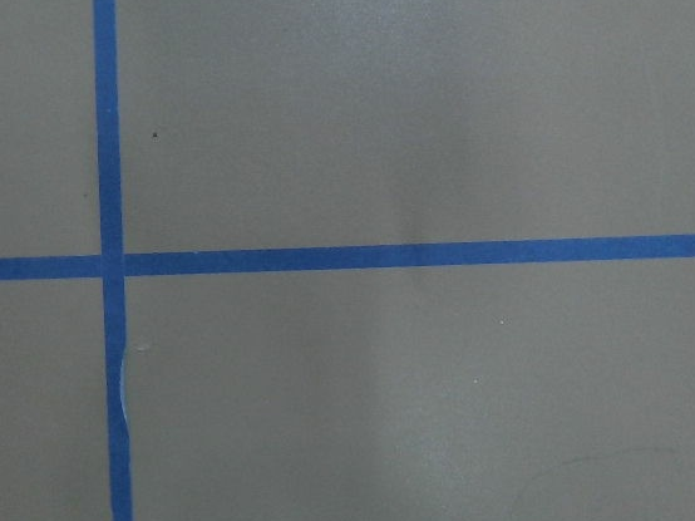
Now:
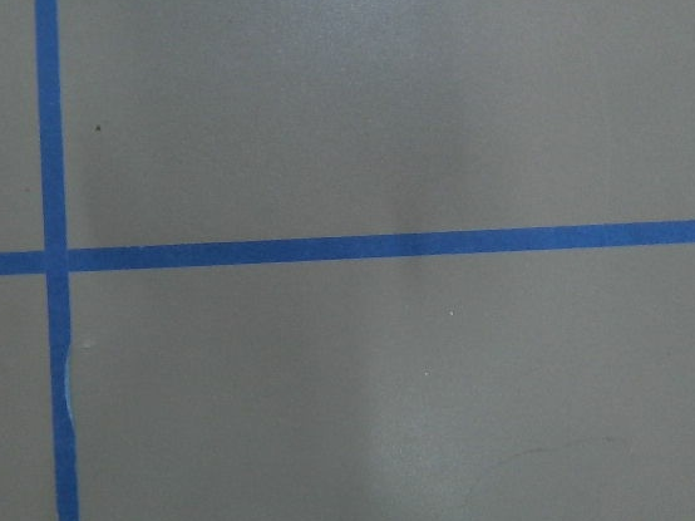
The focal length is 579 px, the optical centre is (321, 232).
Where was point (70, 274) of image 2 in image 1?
[126, 278]
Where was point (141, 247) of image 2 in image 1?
[195, 253]
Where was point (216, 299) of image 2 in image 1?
[268, 305]
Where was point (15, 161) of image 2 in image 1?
[73, 167]
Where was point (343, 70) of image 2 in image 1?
[396, 80]
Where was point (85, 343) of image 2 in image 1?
[140, 346]
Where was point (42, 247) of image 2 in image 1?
[98, 252]
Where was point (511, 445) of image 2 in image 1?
[558, 453]
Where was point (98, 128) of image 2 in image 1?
[154, 135]
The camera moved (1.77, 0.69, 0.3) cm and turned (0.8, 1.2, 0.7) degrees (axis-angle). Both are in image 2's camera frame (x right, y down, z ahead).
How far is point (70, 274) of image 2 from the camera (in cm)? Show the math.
Match in image 1: (126, 278)
Lens distortion: small
Corrected for the turn = (126, 278) rotated by (-0.8, -1.2, -0.7) degrees = (113, 289)
Disparity in x = 113 - 70 = 43 px
Pixels from centre = 113 - 321 = -208 px
Depth = (focal length · move right - pixels from centre · move ahead) / disparity = (579 · 1.77 - (-208) · 0.3) / 43 = (1024.83 - (-62.4)) / 43 = 1087.23 / 43 = 25.3 cm
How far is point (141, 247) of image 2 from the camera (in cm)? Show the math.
Match in image 1: (195, 253)
Lens distortion: small
Corrected for the turn = (195, 253) rotated by (-0.8, -1.2, -0.7) degrees = (182, 263)
Disparity in x = 182 - 141 = 41 px
Pixels from centre = 182 - 321 = -139 px
Depth = (focal length · move right - pixels from centre · move ahead) / disparity = (579 · 1.77 - (-139) · 0.3) / 41 = (1024.83 - (-41.7)) / 41 = 1066.53 / 41 = 26.0 cm
